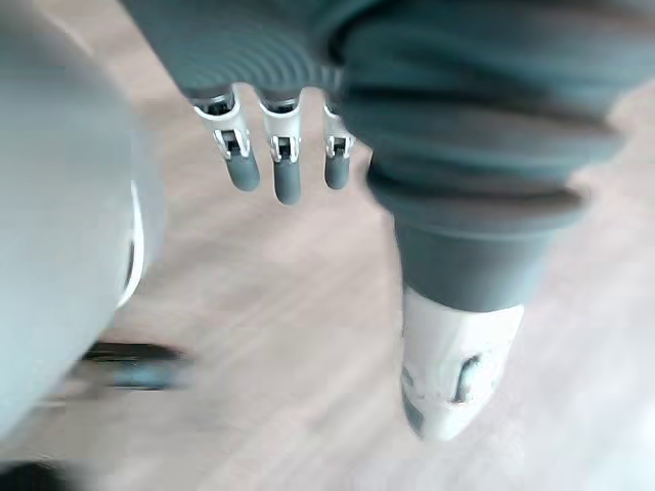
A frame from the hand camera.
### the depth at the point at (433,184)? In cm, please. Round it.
The point at (433,184) sits about 6 cm away.

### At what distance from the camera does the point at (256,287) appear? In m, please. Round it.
The depth is 0.60 m.

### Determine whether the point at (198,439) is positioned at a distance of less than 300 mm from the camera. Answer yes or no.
no

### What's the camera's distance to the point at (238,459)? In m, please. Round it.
About 0.57 m.

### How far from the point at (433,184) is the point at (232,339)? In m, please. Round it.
Best guess: 0.58 m.

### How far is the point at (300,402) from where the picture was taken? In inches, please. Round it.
That's 24 in.

